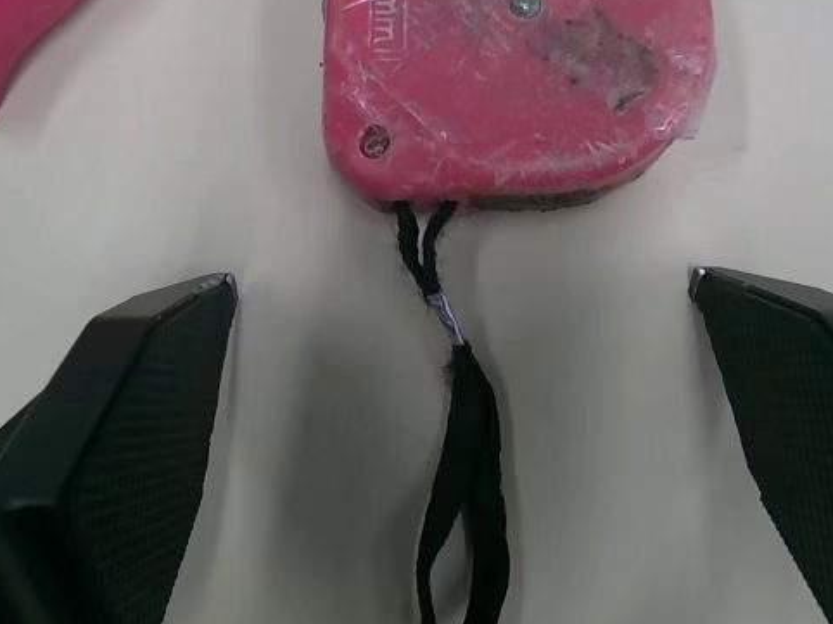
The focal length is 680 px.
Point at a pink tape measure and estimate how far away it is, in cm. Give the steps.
Position in the image: (507, 30)
Edges: (325, 25), (712, 25)
Size in the image = 712 − 325 = 387 px
True size ≈ 5.3 cm
Depth = focal length × true size / size in the image = 680 × 5.3 / 387 = 9.3 cm
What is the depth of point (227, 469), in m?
0.10
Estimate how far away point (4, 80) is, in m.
0.11
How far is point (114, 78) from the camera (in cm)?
10.9
